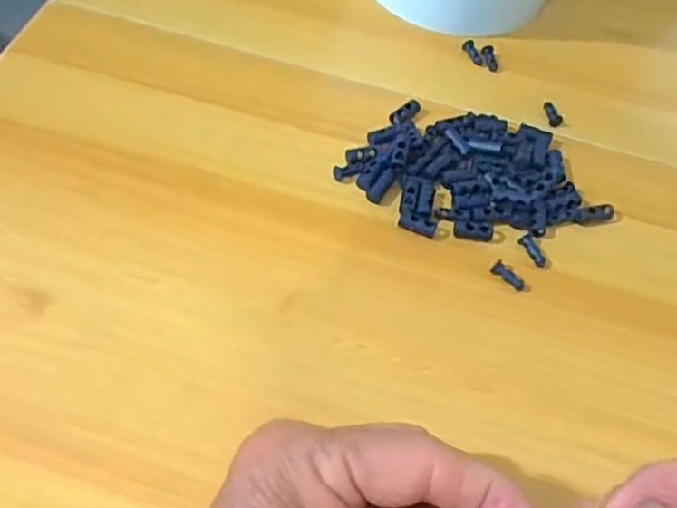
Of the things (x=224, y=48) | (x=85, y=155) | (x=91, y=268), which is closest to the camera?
(x=91, y=268)

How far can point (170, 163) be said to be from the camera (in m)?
0.33

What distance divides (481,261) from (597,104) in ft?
0.46

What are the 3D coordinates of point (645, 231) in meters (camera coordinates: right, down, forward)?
(0.150, -0.011, 0.344)

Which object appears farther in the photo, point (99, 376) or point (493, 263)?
point (493, 263)

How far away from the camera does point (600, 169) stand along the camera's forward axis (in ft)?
1.19

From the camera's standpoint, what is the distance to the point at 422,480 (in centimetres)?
19.8

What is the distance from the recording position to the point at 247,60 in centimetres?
37.6

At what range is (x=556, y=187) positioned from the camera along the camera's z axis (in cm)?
34.4

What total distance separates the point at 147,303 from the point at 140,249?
0.03m

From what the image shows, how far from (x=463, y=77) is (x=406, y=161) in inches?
3.21

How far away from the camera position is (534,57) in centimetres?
41.1

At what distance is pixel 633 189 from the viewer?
358 millimetres

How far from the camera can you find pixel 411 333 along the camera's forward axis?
11.61 inches

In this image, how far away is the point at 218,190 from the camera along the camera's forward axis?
325 millimetres

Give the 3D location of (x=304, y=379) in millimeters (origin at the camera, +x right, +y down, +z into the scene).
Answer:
(-14, 51, 279)

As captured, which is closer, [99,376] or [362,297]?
[99,376]

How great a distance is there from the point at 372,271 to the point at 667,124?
0.669ft

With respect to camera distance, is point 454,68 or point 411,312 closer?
point 411,312

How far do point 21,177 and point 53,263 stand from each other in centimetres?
5.3

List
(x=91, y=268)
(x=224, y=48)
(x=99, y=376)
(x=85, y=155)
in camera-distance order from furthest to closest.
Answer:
(x=224, y=48), (x=85, y=155), (x=91, y=268), (x=99, y=376)

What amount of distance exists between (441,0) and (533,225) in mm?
165

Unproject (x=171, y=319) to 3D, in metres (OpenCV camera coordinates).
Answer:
(-0.069, 0.027, 0.284)
